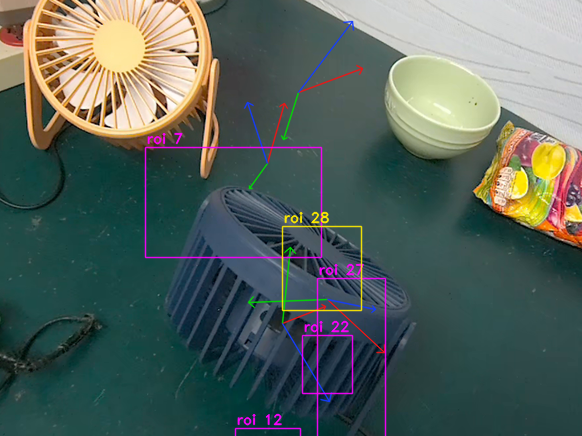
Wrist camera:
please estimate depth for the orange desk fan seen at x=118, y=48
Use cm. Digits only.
36
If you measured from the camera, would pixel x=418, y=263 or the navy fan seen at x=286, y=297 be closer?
navy fan seen at x=286, y=297
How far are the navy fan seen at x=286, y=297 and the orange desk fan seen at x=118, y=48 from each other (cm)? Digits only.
26
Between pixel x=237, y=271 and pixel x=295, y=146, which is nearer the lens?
pixel x=237, y=271
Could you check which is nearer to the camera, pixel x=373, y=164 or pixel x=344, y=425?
pixel x=344, y=425
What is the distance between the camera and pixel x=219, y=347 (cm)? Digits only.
26
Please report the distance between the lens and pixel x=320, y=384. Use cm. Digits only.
23
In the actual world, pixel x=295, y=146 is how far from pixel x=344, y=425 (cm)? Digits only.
26
